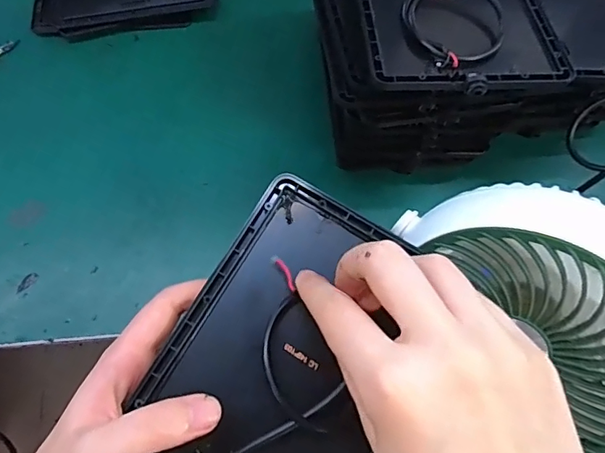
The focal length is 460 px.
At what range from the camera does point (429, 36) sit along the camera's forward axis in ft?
1.010

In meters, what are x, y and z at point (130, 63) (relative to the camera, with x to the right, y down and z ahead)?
(-0.173, -0.164, 0.433)

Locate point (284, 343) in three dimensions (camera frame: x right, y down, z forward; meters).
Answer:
(-0.010, 0.058, 0.244)

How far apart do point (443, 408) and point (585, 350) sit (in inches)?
4.99

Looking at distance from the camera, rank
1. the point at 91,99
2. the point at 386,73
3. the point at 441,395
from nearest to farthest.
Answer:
the point at 441,395
the point at 386,73
the point at 91,99

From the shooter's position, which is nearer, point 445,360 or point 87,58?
point 445,360

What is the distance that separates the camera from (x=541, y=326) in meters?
0.258

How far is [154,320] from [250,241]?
6.5 cm

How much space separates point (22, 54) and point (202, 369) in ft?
1.255

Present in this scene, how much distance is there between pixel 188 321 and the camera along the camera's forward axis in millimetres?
240

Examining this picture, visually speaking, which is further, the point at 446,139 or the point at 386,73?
the point at 446,139

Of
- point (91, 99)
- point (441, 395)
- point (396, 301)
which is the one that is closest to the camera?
point (441, 395)

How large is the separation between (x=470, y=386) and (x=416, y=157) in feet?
0.802

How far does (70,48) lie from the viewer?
0.422m

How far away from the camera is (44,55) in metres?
0.421

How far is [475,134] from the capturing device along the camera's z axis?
37.9 cm

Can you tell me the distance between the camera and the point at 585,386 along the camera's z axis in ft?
0.859

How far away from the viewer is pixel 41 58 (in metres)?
0.420

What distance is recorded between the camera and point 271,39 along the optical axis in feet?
1.517

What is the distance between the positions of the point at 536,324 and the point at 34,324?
33.1cm

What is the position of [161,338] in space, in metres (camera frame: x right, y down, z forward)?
(-0.074, 0.058, 0.241)

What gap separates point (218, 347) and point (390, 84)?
183 mm
